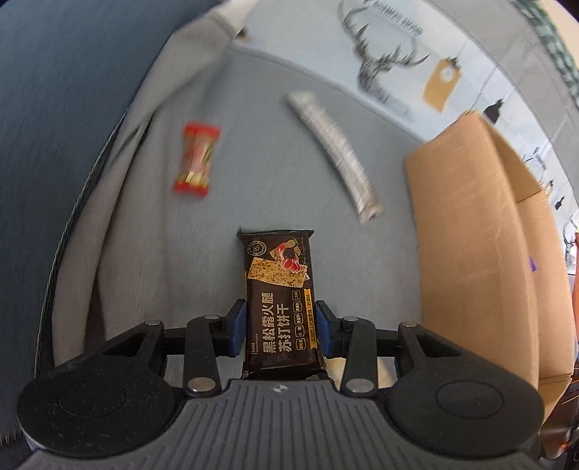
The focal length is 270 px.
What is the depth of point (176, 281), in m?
0.173
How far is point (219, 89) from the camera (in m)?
0.250
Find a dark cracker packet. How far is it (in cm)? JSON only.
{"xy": [282, 350], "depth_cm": 13.1}
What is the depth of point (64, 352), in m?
0.096
